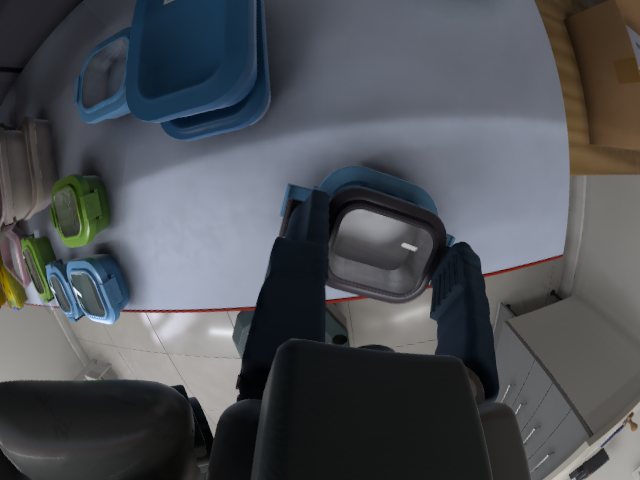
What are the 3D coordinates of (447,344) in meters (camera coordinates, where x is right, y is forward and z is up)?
(0.056, 0.096, -0.046)

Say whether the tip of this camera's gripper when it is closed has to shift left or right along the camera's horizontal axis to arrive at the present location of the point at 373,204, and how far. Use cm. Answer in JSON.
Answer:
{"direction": "right", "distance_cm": 2.8}

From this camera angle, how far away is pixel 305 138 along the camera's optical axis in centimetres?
21.1

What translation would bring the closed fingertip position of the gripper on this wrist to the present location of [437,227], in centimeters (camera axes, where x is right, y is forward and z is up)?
(6.9, -0.7, -0.6)

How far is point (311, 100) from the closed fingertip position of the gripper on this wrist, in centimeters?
12.0

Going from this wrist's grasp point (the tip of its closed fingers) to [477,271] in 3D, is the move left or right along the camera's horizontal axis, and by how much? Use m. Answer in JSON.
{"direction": "right", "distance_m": 0.086}

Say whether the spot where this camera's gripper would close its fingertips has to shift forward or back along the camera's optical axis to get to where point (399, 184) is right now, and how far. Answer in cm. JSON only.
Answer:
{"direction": "forward", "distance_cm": 2.5}

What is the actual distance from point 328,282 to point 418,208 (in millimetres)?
71

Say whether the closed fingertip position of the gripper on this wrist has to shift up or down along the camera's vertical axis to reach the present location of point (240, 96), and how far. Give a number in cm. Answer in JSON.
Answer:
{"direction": "up", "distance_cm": 8.5}

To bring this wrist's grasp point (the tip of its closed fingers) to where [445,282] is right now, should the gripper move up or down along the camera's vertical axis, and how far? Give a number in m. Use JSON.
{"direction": "down", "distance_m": 0.037}

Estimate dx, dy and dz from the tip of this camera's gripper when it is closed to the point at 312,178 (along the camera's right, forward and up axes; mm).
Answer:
(-8, 72, 41)

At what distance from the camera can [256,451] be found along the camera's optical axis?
0.026 metres

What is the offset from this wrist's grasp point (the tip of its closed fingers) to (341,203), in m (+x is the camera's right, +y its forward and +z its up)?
(0.011, -0.008, 0.007)

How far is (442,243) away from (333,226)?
6.9 centimetres

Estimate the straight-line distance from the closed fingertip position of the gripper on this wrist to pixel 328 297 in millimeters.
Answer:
131

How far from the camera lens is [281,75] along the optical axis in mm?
194

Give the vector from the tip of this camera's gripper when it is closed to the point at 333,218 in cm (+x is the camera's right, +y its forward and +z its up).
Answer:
(0.6, -0.5, -0.2)

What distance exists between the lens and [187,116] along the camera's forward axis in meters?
0.167

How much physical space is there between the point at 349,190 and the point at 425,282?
0.254 feet

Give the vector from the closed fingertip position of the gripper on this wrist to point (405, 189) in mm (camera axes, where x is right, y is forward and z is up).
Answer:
(61, 26, 23)
